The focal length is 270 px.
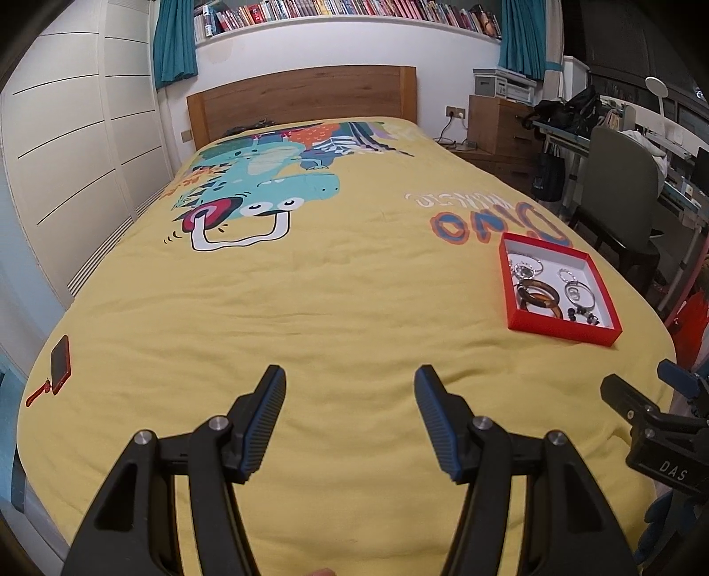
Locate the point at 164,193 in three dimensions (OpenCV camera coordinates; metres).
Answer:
(-0.864, -0.488, 0.978)

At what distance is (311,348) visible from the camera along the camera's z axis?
319 millimetres

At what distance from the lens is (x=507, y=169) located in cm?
151.6

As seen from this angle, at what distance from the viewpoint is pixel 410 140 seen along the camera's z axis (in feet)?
3.882

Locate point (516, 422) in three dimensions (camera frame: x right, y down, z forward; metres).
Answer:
(0.169, 0.127, 0.219)

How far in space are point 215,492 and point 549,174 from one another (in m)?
2.017

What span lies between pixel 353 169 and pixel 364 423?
0.797 metres

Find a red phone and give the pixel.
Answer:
[60,363]

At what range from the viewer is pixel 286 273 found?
42.4 cm

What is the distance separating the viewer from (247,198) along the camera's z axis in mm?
691

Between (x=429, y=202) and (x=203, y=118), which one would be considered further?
(x=203, y=118)

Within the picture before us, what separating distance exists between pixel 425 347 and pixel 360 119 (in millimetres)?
1483

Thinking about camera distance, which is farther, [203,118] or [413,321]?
[203,118]

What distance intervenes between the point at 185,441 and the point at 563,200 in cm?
224.3

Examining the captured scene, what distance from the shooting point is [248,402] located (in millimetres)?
87

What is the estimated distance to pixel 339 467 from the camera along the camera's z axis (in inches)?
8.53

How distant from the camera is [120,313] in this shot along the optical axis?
1.278ft

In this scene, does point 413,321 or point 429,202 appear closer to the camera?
point 413,321
